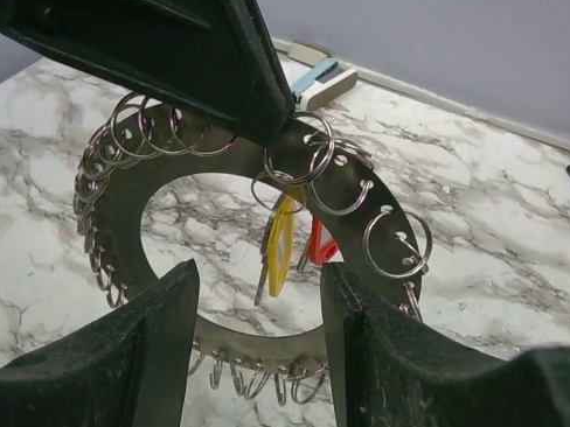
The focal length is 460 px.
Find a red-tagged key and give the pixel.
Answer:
(319, 242)

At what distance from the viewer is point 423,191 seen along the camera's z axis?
52.2cm

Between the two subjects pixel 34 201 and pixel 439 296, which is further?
pixel 34 201

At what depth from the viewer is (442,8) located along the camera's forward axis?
0.58 meters

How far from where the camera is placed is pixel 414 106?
625mm

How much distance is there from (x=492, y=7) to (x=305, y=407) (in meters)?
0.50

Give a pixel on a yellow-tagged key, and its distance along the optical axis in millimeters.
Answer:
(280,244), 165 millimeters

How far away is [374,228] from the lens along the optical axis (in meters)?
0.15

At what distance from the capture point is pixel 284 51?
70.2 centimetres

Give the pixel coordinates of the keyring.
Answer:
(263,340)

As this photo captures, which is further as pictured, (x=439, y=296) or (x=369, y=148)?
(x=369, y=148)

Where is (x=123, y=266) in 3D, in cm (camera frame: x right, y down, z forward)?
(-6.9, 2.3, 19.6)

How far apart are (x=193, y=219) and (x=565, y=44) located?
1.555 feet

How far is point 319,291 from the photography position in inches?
17.07

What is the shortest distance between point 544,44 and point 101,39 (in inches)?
22.50

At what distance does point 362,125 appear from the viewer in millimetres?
594

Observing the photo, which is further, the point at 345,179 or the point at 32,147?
the point at 32,147

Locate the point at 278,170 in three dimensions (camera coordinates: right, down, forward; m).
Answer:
(-0.002, -0.013, 0.146)

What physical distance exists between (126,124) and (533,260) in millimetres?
444

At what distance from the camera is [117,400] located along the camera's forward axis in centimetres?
7.3
